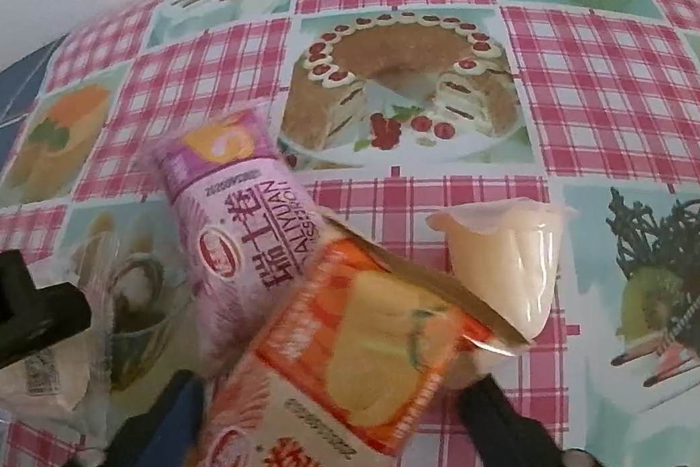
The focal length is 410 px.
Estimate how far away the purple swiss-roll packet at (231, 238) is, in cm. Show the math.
Actual size ≈ 4.5 cm
Endpoints: (183, 251), (321, 216)
Size in the image = √((321 - 183)² + (251 - 216)²) = 142 px
Distance from the camera = focal length · actual size / size in the image = 410 · 4.5 / 142 = 13.0 cm
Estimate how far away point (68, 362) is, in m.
0.12
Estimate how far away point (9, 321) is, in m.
0.07
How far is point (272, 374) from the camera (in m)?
0.09
